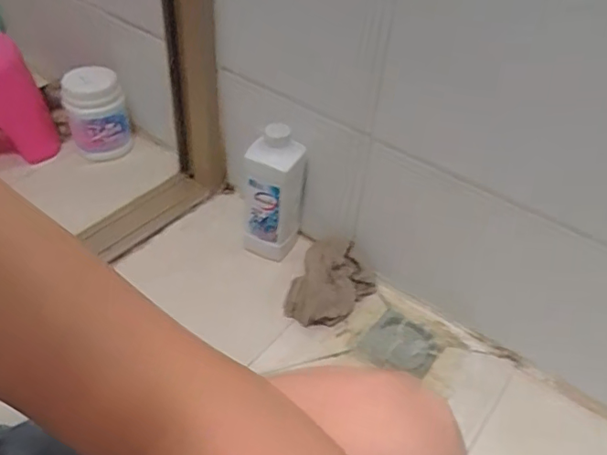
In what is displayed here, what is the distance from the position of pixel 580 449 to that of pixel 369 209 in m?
0.427

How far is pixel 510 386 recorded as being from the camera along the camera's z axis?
0.752m

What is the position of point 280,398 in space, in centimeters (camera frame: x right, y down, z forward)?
(-1.0, 7.3, 23.3)

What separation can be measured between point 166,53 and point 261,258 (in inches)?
14.20

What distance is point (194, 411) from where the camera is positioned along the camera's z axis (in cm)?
21.3

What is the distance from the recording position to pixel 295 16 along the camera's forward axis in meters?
0.597

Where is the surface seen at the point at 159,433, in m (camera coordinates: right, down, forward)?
(-0.055, 0.079, 0.208)

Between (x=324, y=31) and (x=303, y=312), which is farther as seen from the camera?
(x=303, y=312)

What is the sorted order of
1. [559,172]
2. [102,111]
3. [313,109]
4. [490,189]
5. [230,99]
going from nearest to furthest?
[559,172]
[490,189]
[313,109]
[230,99]
[102,111]

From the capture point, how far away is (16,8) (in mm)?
1061

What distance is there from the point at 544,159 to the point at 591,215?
9.5 centimetres

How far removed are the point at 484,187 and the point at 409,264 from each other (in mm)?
253

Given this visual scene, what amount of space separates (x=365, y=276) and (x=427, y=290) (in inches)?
4.54

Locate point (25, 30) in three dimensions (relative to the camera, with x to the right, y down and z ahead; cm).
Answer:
(-55.2, -39.0, 108.2)

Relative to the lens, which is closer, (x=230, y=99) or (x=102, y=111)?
(x=230, y=99)

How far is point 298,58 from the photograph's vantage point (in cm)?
65.4

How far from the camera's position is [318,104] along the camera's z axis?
0.711 meters

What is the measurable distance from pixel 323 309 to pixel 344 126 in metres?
0.256

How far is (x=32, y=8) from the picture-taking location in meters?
1.033

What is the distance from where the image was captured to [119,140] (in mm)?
1012

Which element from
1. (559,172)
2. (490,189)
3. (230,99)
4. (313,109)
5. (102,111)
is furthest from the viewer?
(102,111)

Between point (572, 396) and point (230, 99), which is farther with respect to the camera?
point (230, 99)

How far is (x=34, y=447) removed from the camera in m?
0.316
